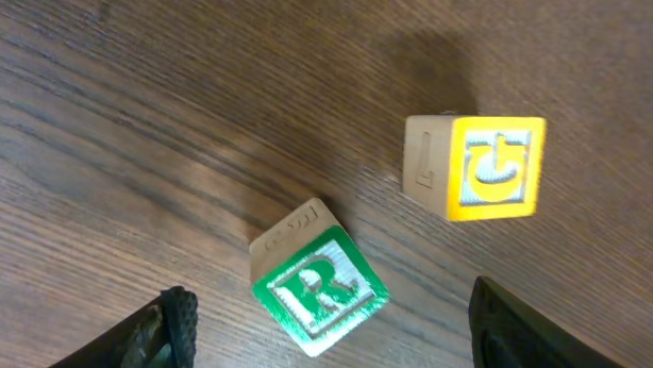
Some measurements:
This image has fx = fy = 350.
Of the surface at (398, 165) and the surface at (610, 290), is the latter farther from the camera?
[A] No
[B] Yes
[B] Yes
Where along the depth axis is the surface at (377, 20), counting from the camera?
[A] 5.5 centimetres
[B] 11.9 centimetres
[B] 11.9 centimetres
Give an estimate of the distance between the surface at (484, 163) and the surface at (610, 290).
[A] 12.4 centimetres
[B] 6.2 centimetres
[A] 12.4 centimetres
The surface at (10, 251) — depth?
[A] 10.7 centimetres
[B] 7.5 centimetres
[A] 10.7 centimetres
Looking at this photo, what's the depth of the surface at (484, 163)?
[A] 71.0 centimetres
[B] 37.2 centimetres
[C] 19.5 centimetres
[D] 10.2 centimetres
[D] 10.2 centimetres
i need the depth for the surface at (164, 344)
[A] 35.3 centimetres
[B] 7.7 centimetres
[C] 16.4 centimetres
[B] 7.7 centimetres
What is the true 3D distance from the surface at (398, 165) to the surface at (377, 20)?
[A] 11.2 centimetres
[B] 5.2 centimetres
[B] 5.2 centimetres
